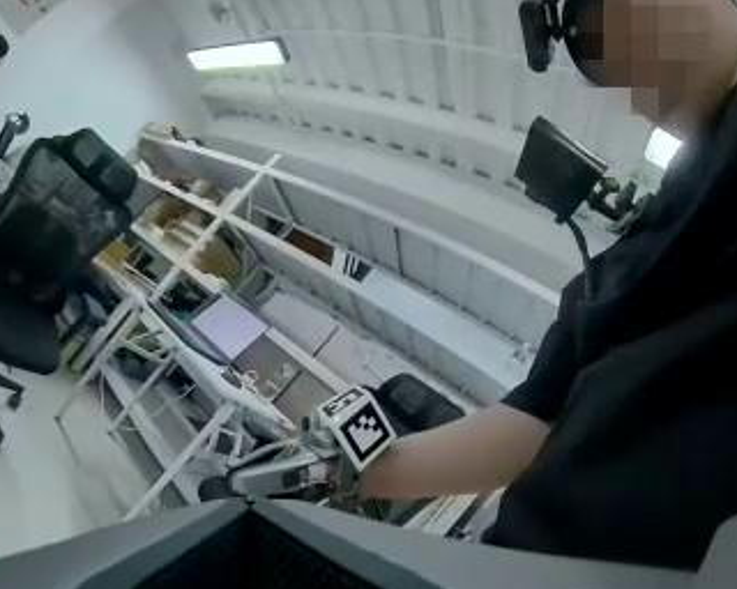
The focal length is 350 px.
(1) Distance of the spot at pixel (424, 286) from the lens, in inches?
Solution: roughly 93.7 inches
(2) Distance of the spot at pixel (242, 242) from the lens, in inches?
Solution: roughly 101.3 inches
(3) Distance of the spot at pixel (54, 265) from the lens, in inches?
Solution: roughly 39.4 inches
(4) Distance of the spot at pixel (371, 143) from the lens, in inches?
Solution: roughly 127.7 inches
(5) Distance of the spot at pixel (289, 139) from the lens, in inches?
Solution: roughly 138.8 inches
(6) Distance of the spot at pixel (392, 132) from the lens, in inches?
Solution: roughly 119.1 inches
